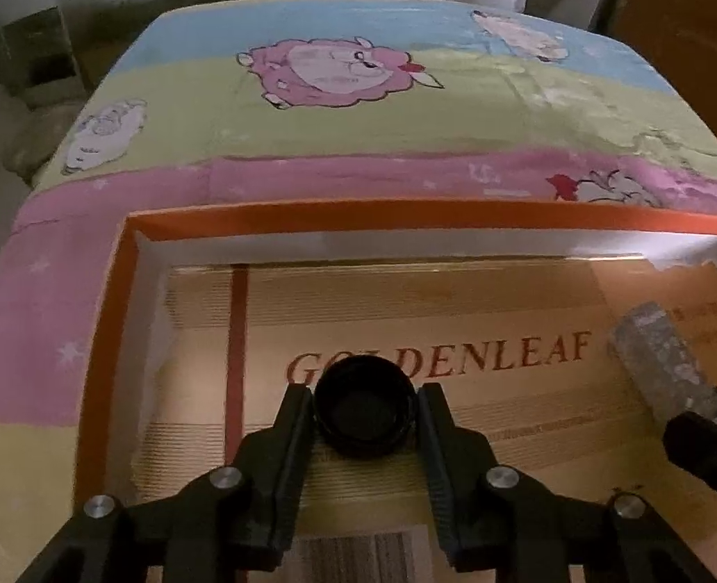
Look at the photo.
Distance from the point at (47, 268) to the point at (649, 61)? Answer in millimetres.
1020 millimetres

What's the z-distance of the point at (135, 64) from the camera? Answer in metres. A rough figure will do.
0.26 metres

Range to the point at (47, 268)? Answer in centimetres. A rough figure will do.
15 centimetres

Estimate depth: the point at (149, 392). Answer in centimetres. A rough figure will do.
13 centimetres

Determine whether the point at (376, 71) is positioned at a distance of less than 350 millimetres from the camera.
Yes

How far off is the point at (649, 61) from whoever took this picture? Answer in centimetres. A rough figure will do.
65 centimetres

